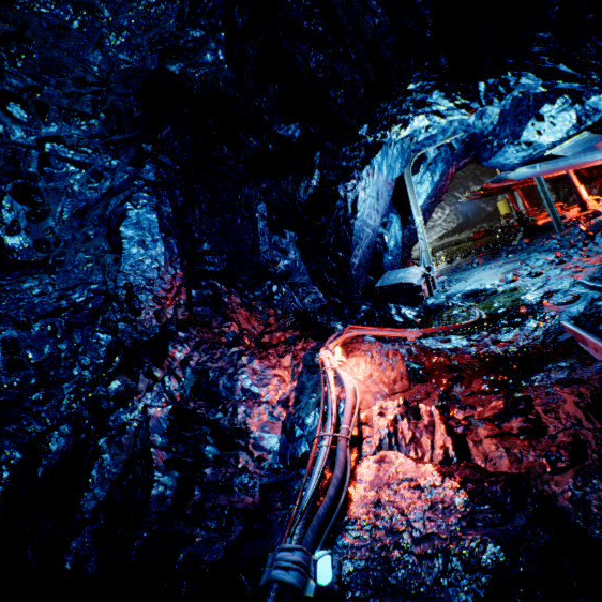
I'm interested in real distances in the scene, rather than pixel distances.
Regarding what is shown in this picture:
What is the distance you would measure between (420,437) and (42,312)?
349cm

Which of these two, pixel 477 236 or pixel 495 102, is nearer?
pixel 495 102

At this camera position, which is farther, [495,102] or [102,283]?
[495,102]

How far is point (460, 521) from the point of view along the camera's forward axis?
1.72 meters

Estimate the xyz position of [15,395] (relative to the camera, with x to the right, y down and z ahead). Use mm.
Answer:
(-2160, 720, 2670)

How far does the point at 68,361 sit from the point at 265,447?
1.97m

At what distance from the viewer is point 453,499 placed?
6.17 feet

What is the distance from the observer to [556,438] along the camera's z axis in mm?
2492

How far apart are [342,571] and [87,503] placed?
2029 mm

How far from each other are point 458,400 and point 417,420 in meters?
0.60

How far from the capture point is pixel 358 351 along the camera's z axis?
190 inches

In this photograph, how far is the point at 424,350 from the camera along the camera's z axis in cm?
501

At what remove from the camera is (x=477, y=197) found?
57.0 feet

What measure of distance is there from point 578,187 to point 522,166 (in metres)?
3.69

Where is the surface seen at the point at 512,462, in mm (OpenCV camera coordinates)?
(1569, 1194, 2469)

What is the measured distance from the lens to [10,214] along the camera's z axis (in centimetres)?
250

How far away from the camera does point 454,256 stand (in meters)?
15.4

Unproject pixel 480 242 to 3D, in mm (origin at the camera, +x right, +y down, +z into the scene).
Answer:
(9008, -2921, 16899)

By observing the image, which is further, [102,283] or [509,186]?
[509,186]

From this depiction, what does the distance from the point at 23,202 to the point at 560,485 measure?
4131mm

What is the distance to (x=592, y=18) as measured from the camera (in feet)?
11.6

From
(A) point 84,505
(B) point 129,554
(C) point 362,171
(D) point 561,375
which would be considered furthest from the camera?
(C) point 362,171

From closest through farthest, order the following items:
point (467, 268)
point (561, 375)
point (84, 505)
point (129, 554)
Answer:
point (129, 554), point (84, 505), point (561, 375), point (467, 268)
